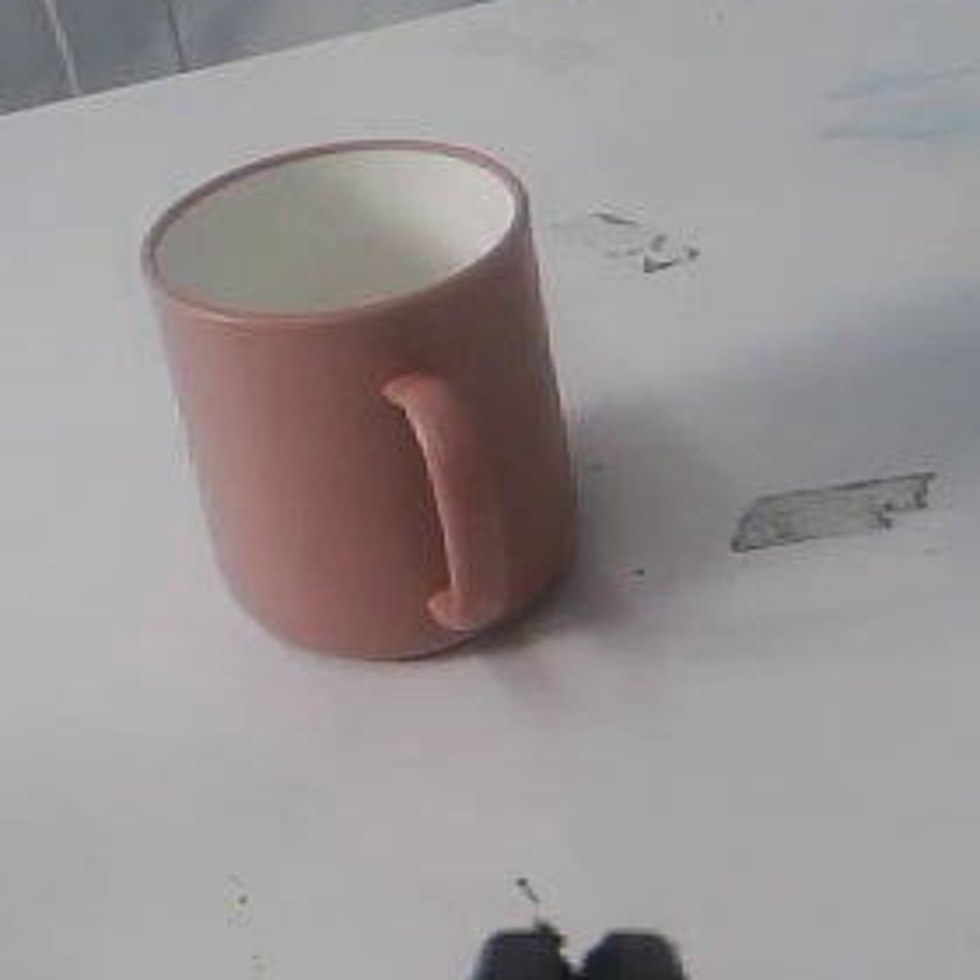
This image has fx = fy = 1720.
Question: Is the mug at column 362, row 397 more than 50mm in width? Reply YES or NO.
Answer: YES.

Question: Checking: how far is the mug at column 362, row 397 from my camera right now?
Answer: 33.4cm.

